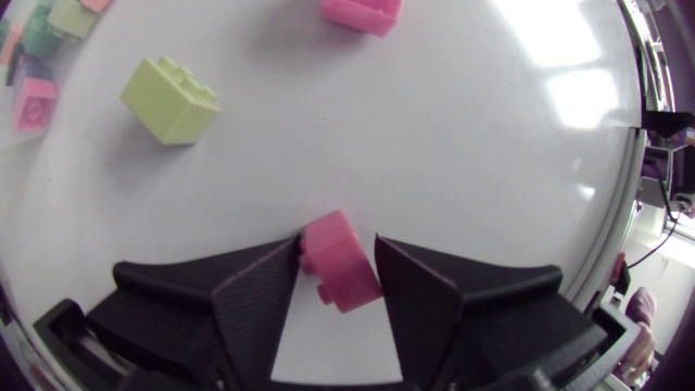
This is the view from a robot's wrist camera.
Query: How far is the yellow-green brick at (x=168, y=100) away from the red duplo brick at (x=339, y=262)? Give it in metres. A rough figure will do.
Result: 0.09 m
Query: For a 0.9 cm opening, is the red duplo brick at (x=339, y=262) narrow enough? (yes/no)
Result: no
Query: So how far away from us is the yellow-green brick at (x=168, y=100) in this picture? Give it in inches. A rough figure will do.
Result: The depth is 3 in.
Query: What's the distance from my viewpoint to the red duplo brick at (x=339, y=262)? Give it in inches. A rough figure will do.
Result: Close to 4 in.
